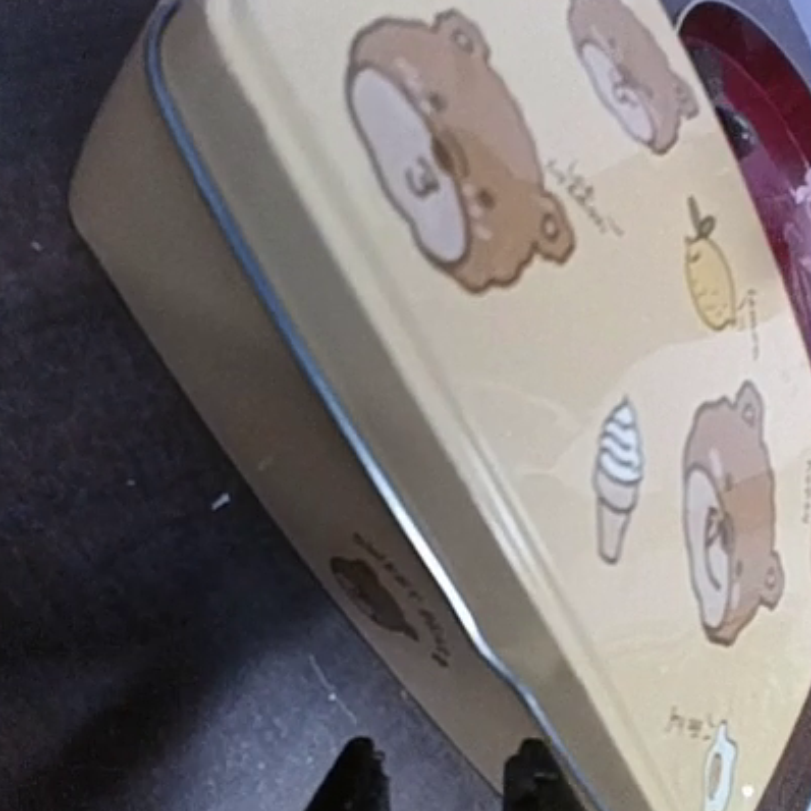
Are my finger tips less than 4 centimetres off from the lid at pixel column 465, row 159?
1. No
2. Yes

1. No

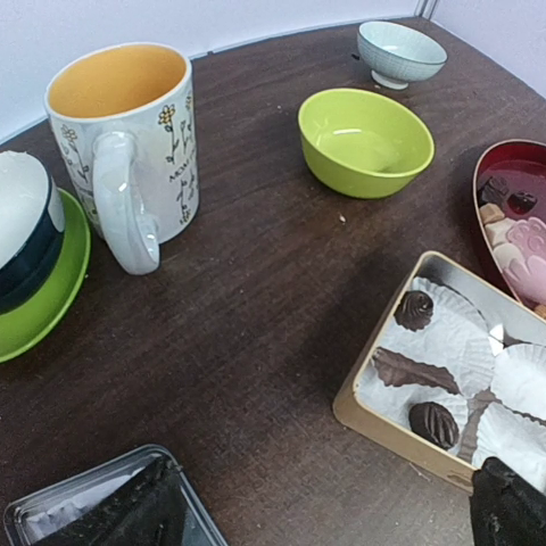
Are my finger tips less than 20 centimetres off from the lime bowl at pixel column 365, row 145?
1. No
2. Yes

1. No

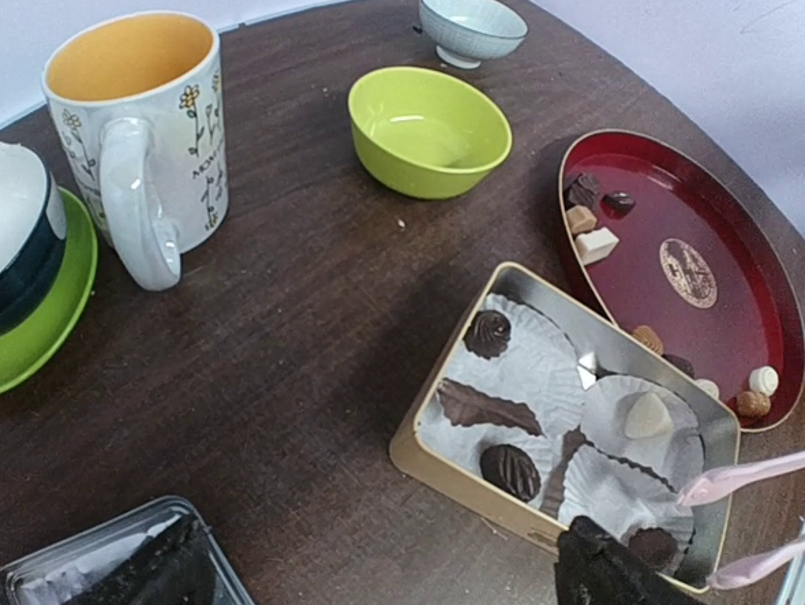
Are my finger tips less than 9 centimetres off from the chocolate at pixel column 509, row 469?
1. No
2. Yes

1. No

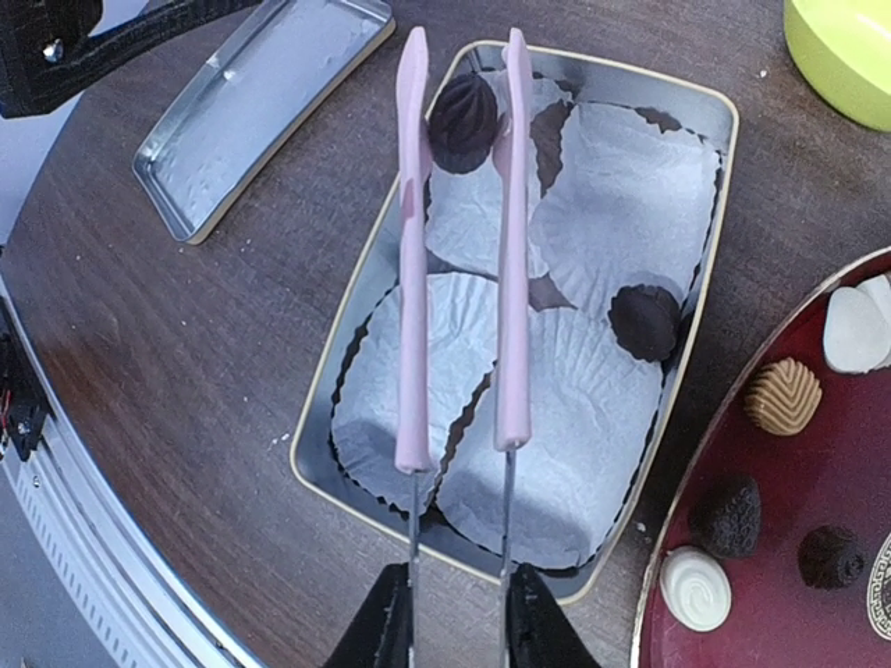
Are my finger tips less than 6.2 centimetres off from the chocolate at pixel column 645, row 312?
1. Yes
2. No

2. No

